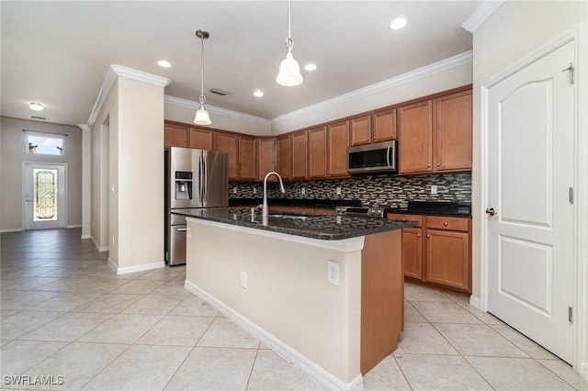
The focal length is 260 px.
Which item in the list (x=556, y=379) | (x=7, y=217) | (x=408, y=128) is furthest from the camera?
(x=7, y=217)

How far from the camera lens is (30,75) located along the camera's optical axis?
3.78m

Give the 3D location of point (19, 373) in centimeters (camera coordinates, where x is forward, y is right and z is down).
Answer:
(157, -162, 105)

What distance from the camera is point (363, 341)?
1.54 metres

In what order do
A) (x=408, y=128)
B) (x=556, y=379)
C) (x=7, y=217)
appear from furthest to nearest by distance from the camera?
1. (x=7, y=217)
2. (x=408, y=128)
3. (x=556, y=379)

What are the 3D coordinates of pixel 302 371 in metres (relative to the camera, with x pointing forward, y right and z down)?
(1.59, 0.05, 1.06)

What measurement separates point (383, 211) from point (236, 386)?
258 cm

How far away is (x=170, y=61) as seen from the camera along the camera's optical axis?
3.26m

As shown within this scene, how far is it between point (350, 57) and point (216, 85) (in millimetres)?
2049

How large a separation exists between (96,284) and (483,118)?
4.46 metres

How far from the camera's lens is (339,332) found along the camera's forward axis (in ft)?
4.67

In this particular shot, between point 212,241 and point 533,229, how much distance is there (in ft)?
8.46

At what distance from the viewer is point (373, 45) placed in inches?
114

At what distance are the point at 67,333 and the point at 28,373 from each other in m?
0.47

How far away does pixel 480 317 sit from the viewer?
90.3 inches

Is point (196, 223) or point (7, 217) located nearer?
point (196, 223)

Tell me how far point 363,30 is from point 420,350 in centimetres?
282

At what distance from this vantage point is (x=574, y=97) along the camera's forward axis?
164 cm

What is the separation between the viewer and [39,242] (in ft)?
18.0

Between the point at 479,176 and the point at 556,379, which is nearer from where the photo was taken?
the point at 556,379

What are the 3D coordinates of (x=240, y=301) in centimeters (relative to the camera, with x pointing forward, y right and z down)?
(217, -44, 87)

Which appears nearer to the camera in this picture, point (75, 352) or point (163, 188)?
point (75, 352)

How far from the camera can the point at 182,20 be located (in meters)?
2.48
